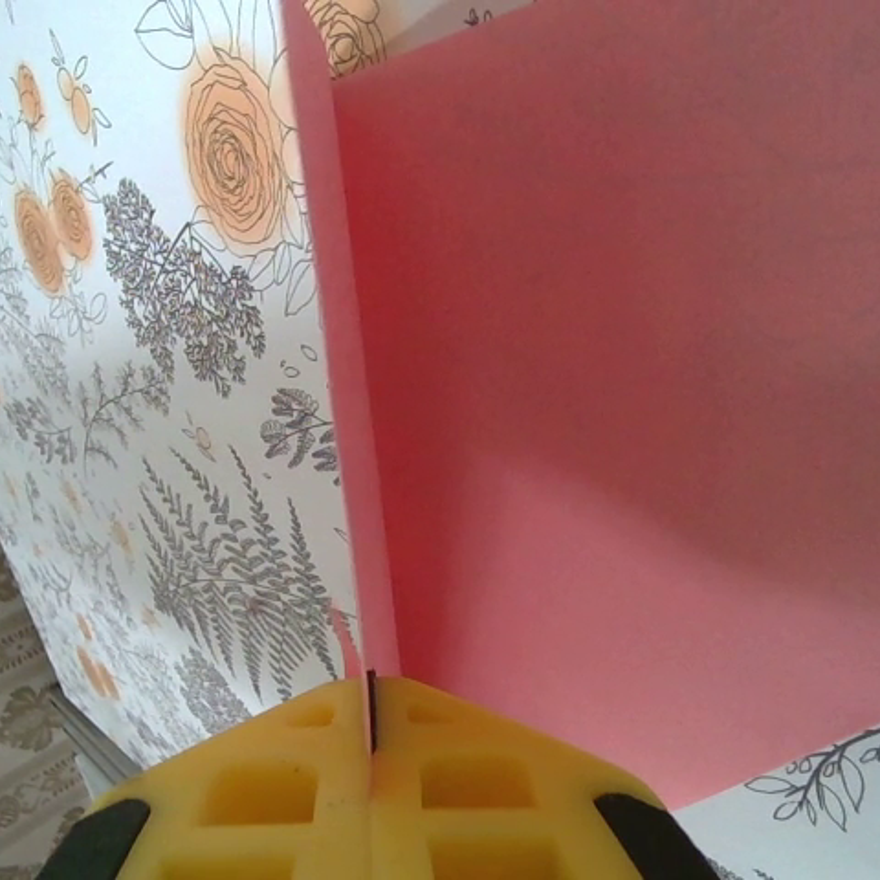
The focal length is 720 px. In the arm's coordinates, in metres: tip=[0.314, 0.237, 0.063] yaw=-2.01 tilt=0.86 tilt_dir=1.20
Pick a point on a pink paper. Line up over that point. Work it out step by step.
Pink paper: at (642, 220)
Going straight down, the gripper lands at: (584, 557)
Error right in the picture ≈ 0.000 m
Error up in the picture ≈ 0.055 m
Picture right, in the arm's axes = (cos(yaw), sin(yaw)) = (cos(-2.01), sin(-2.01)) = (-0.425, -0.905)
Picture up, in the arm's axes = (-sin(yaw), cos(yaw)) = (0.905, -0.425)
Move = error right × picture right + error up × picture up = 0.000 × (-0.425, -0.905) + 0.055 × (0.905, -0.425) = (0.050, -0.023) m
Target = tip + move = (0.314, 0.237) + (0.050, -0.023) = (0.364, 0.214) m
Length of the move = √(0.050² + (-0.023)²) = 0.055 m
Lined up before moving (within 0.02 m)? 0.055 ≥ 0.02, so no
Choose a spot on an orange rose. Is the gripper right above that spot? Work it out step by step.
Orange rose: at (231, 123)
Going straight down, the gripper lands at: (584, 557)
Error right in the picture ≈ -0.097 m
Error up in the picture ≈ 0.064 m
Picture right, in the arm's axes = (cos(yaw), sin(yaw)) = (cos(-2.01), sin(-2.01)) = (-0.425, -0.905)
Picture up, in the arm's axes = (-sin(yaw), cos(yaw)) = (0.905, -0.425)
Move = error right × picture right + error up × picture up = -0.097 × (-0.425, -0.905) + 0.064 × (0.905, -0.425) = (0.099, 0.061) m
Target = tip + move = (0.314, 0.237) + (0.099, 0.061) = (0.413, 0.298) m
Length of the move = √(0.099² + 0.061²) = 0.116 m
Lined up (within 0.02 m)? 0.116 ≥ 0.02, so no
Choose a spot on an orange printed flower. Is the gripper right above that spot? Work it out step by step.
Orange printed flower: at (68, 206)
Going straight down, the gripper lands at: (584, 557)
Error right in the picture ≈ -0.203 m
Error up in the picture ≈ 0.034 m
Picture right, in the arm's axes = (cos(yaw), sin(yaw)) = (cos(-2.01), sin(-2.01)) = (-0.425, -0.905)
Picture up, in the arm's axes = (-sin(yaw), cos(yaw)) = (0.905, -0.425)
Move = error right × picture right + error up × picture up = -0.203 × (-0.425, -0.905) + 0.034 × (0.905, -0.425) = (0.117, 0.169) m
Target = tip + move = (0.314, 0.237) + (0.117, 0.169) = (0.431, 0.406) m
Length of the move = √(0.117² + 0.169²) = 0.206 m
Lined up (within 0.02 m)? 0.206 ≥ 0.02, so no
